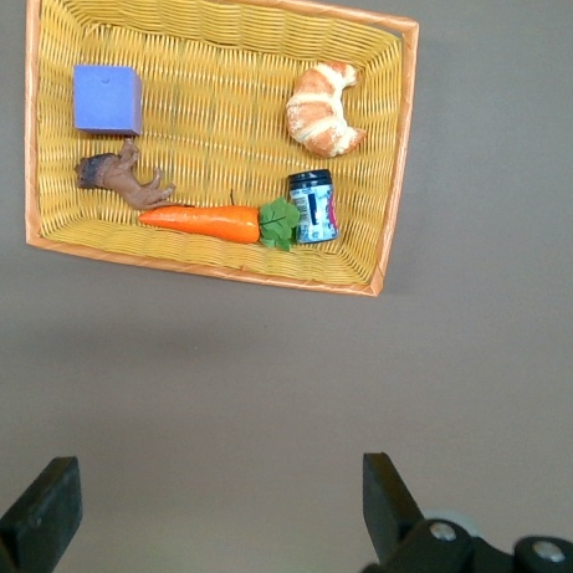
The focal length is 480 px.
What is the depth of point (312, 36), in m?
0.51
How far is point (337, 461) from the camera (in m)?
0.63
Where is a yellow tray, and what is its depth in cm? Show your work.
Pixel: (389, 148)
Opposite edges: (25, 107), (405, 157)
Size in the image = sqrt((405 - 25)^2 + (157 - 107)^2) = 383 px
Physical size ≈ 39.7 cm
Distance from the camera = focal length * physical size / size in the image = 480 * 39.7 / 383 = 49.8 cm
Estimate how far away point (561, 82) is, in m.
0.55
